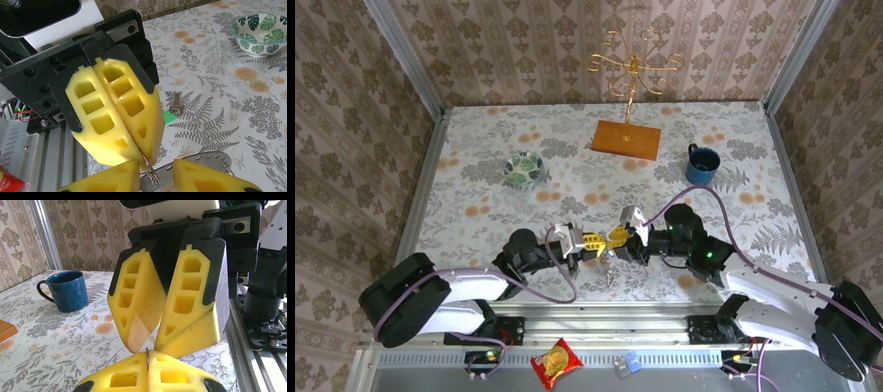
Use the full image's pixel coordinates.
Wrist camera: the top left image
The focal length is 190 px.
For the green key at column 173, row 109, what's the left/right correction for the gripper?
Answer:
right: 3.3 cm
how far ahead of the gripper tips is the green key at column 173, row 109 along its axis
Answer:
21.7 cm
